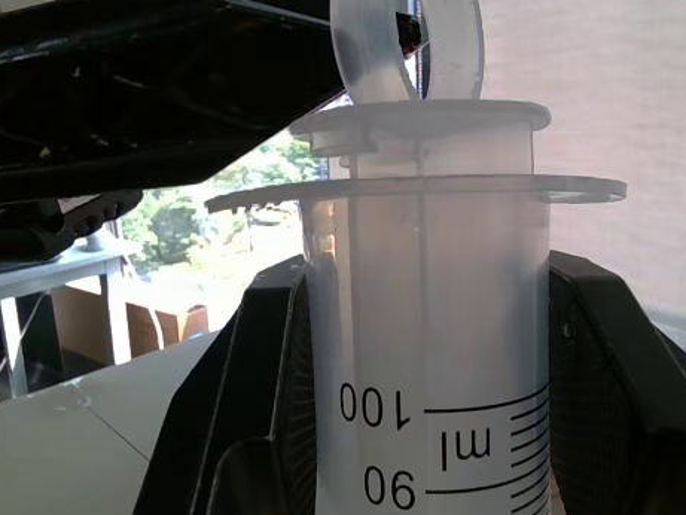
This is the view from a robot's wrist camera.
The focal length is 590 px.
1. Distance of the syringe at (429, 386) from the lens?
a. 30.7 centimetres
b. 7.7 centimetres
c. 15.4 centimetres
b
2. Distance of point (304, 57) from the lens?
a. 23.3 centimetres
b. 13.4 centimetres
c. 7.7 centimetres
c
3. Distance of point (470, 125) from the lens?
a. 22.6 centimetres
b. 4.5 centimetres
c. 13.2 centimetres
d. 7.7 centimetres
d
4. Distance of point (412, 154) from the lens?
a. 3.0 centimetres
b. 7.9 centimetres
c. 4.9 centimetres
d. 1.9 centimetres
b
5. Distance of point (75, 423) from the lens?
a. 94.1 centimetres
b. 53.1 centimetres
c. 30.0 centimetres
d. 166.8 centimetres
b
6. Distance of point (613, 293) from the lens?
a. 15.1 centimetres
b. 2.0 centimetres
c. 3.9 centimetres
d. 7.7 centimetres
d
